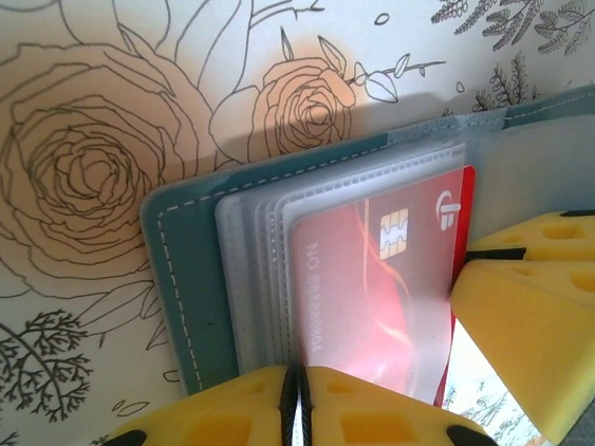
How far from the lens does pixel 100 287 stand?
2.81 inches

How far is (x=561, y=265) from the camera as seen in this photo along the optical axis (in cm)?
9.9

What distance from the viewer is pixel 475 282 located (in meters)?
0.107

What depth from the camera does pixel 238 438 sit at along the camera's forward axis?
0.068 metres

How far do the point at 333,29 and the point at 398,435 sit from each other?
0.249ft

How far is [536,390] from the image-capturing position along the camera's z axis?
3.63 inches

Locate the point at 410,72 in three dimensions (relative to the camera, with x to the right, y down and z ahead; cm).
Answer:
(2.7, -3.6, 10.0)

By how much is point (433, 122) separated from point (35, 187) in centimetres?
9.3

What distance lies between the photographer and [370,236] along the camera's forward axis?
0.293 feet

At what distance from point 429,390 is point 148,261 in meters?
0.097

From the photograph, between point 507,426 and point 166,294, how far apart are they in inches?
10.20

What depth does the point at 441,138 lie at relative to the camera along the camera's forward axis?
0.105 metres

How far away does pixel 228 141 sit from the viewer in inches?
3.04

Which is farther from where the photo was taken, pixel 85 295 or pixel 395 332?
pixel 395 332

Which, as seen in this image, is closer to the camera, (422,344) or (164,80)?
(164,80)

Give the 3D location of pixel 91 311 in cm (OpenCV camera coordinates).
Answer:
(-3.7, 1.6, 7.2)

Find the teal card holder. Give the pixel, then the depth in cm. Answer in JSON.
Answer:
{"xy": [184, 285], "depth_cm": 7.8}

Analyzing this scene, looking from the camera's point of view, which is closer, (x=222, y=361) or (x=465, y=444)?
(x=465, y=444)

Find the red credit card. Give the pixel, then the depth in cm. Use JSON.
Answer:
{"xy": [369, 297], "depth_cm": 9.6}
